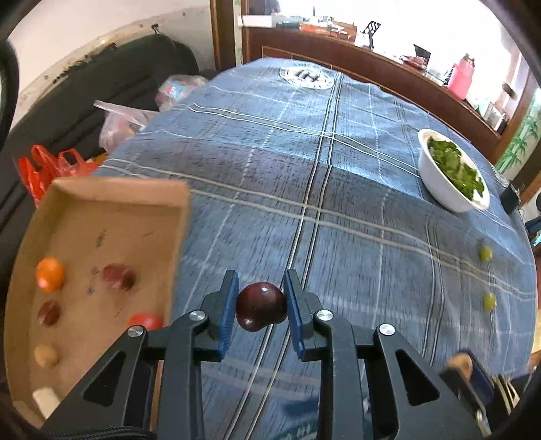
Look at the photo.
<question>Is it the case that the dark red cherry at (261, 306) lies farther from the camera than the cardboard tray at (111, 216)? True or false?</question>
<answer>false</answer>
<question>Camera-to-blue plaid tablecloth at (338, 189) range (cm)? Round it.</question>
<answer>21</answer>
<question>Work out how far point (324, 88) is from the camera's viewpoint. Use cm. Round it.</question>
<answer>35</answer>
